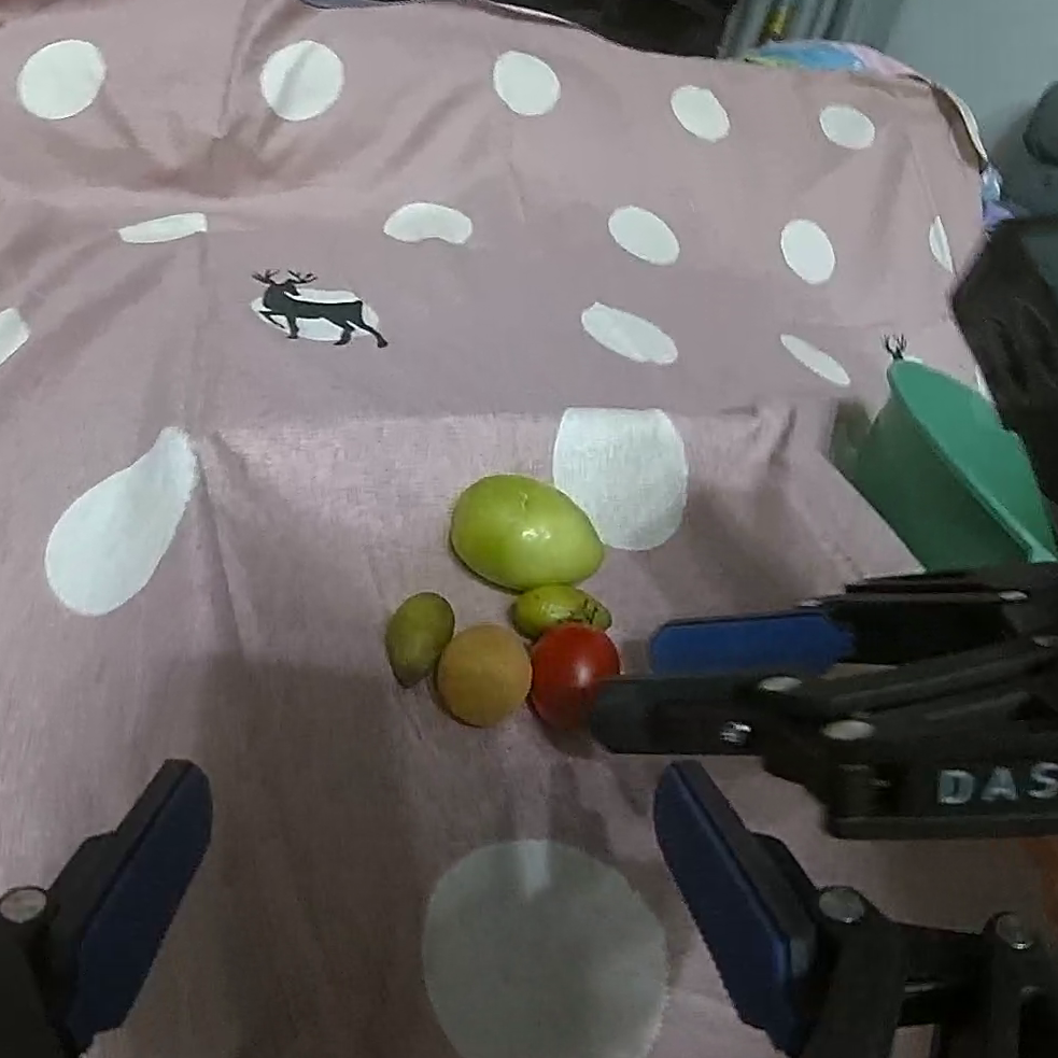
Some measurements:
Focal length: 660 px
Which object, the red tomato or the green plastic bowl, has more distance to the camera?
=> The green plastic bowl
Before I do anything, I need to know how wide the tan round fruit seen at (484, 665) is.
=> 0.026 m
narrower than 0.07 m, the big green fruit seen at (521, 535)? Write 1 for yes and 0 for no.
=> 1
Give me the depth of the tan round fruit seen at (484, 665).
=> 0.176 m
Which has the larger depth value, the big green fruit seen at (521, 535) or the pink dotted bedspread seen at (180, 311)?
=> The pink dotted bedspread
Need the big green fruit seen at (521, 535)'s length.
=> 0.052 m
